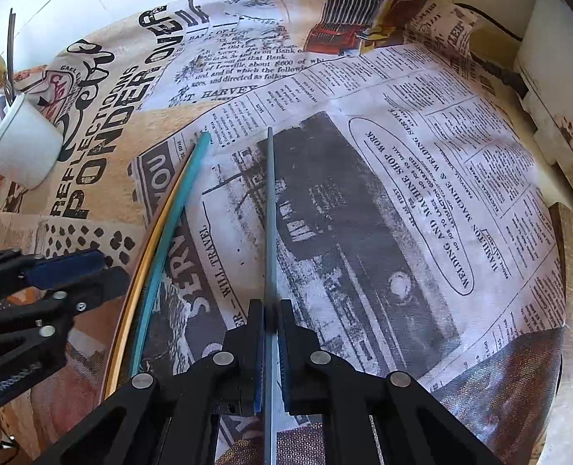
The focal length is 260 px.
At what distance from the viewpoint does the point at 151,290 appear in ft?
0.438

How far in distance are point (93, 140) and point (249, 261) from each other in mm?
215

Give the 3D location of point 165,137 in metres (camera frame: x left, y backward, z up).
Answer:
(0.094, -0.178, 0.077)

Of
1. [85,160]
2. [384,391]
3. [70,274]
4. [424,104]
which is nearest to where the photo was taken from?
[384,391]

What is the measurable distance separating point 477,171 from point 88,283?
252mm

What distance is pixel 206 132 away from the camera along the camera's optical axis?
0.171 metres

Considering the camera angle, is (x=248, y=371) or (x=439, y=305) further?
(x=439, y=305)

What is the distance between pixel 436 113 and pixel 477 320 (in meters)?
0.149

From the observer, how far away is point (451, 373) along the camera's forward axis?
0.105m

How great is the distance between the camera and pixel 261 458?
0.325ft

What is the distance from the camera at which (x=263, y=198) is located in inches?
5.76

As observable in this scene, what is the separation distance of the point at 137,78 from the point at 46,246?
0.681 ft

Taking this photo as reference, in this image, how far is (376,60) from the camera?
0.187m

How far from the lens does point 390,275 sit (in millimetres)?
127

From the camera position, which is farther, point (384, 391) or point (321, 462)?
point (321, 462)

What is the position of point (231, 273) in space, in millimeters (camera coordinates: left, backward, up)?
(29, -135, -22)

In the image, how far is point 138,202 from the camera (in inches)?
6.28

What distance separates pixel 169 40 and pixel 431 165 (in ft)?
1.105

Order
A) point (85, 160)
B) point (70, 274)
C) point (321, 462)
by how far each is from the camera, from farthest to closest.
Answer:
point (85, 160) > point (70, 274) > point (321, 462)

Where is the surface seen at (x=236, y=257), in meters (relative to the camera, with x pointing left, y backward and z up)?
(0.027, -0.137, -0.013)

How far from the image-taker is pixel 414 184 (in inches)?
5.57

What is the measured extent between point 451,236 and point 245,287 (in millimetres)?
123

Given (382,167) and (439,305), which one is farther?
(382,167)
